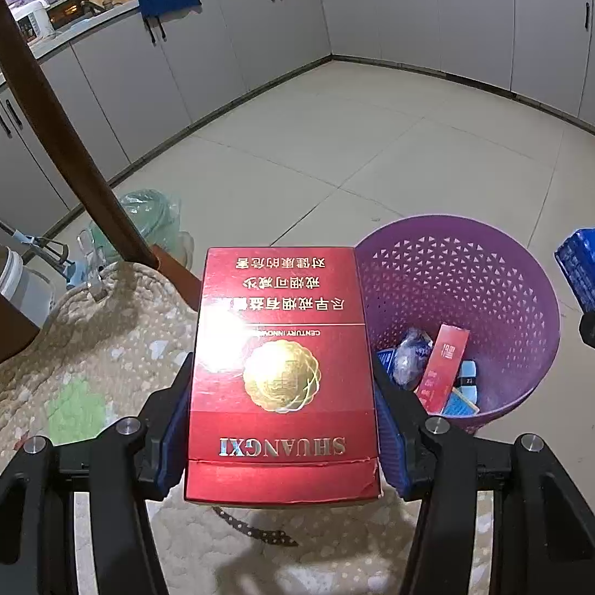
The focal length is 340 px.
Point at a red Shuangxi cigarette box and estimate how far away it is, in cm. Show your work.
Position in the image: (280, 369)
Endpoints: (192, 377), (372, 375)
Apparent size = √((372 - 192)² + (377 - 375)²) = 180 px
Physical size ≈ 5.2 cm
Distance = focal length × physical size / apparent size = 340 × 5.2 / 180 = 9.8 cm
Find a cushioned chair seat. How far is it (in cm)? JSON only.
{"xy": [78, 363], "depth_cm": 28.4}
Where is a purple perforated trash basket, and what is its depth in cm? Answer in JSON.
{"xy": [493, 271], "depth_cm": 31.0}
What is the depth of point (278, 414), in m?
0.086
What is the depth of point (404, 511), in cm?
14.0
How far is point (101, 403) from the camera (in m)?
0.245
